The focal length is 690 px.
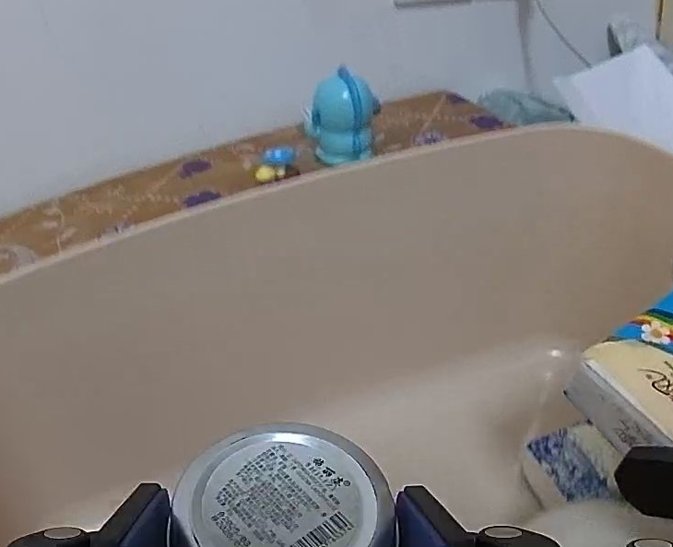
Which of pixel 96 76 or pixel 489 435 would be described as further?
pixel 96 76

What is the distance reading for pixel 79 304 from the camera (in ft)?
0.675

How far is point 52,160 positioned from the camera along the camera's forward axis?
0.475 meters

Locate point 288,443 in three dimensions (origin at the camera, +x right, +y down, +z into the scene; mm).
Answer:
(-10, 35, 140)

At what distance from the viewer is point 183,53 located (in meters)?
0.489

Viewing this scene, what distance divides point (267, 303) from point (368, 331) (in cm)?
4.8

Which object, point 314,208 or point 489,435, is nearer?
point 314,208

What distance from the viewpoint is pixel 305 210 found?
0.766ft

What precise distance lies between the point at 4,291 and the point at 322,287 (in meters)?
0.112

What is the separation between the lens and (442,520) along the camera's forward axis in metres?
0.118

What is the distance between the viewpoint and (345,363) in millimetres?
272

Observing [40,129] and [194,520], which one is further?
[40,129]

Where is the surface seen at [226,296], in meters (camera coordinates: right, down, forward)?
(-0.037, 0.008, 0.232)

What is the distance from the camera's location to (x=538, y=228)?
283mm

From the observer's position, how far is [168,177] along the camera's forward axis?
49.7 cm

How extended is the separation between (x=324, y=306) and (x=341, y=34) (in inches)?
14.25

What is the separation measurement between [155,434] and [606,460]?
0.561 feet

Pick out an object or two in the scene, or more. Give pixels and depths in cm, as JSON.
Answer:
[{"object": "round tin", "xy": [280, 525], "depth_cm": 12.8}, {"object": "beige bin", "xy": [65, 323], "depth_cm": 20.6}]
